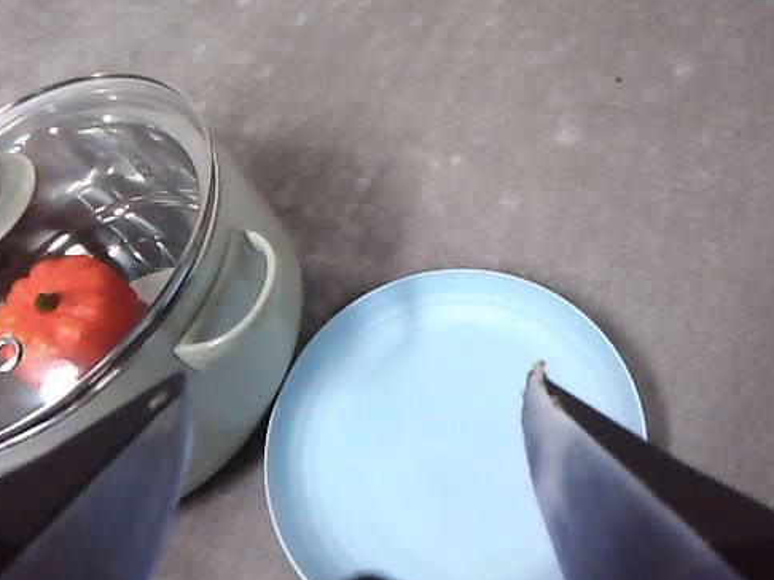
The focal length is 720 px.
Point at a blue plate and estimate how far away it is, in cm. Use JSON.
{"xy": [448, 429], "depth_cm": 39.7}
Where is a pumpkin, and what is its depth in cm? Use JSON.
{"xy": [66, 313], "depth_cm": 39.7}
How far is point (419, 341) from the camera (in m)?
0.430
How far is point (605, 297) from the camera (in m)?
0.411
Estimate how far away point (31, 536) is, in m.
0.077
